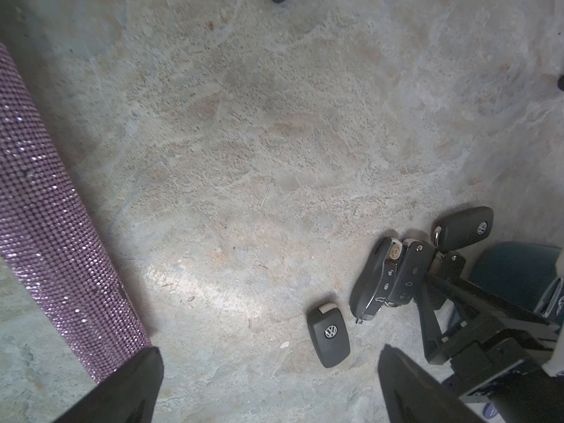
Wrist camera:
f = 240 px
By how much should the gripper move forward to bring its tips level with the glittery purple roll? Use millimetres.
38

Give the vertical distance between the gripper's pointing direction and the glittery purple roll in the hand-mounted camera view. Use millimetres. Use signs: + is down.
-61

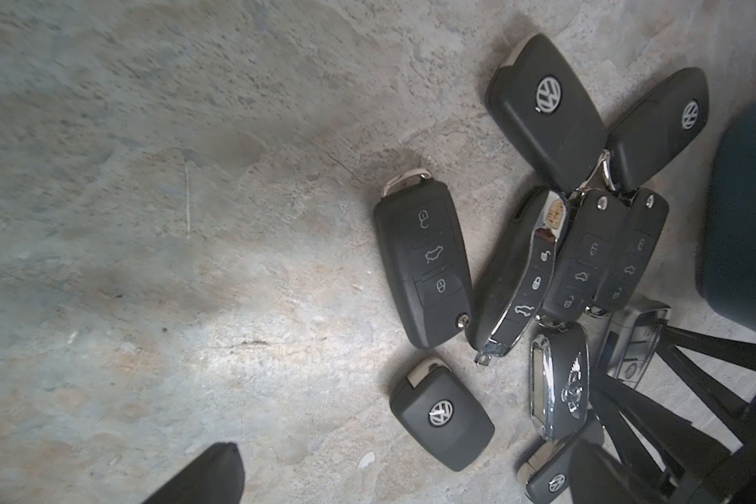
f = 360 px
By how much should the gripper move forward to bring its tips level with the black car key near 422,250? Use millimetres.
59

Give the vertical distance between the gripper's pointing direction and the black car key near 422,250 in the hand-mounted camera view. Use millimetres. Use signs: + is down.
-28

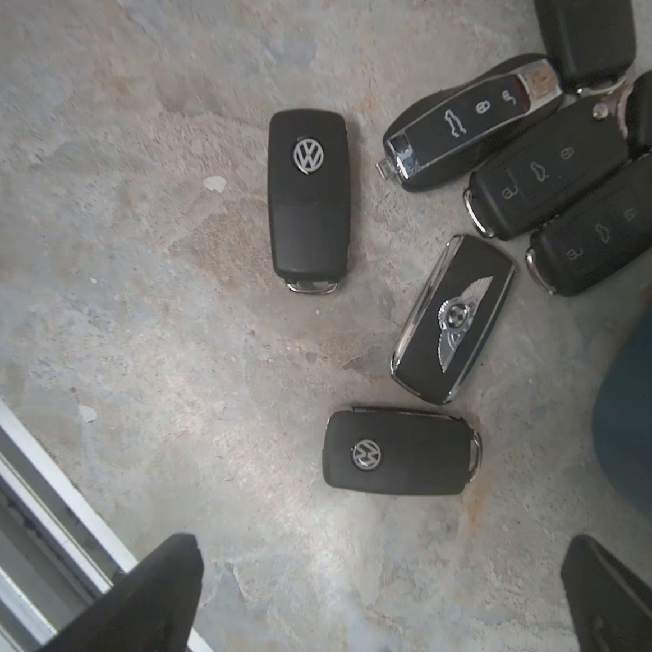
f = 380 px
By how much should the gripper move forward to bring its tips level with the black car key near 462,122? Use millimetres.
115

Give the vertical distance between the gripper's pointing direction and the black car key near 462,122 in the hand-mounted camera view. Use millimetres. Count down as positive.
-90

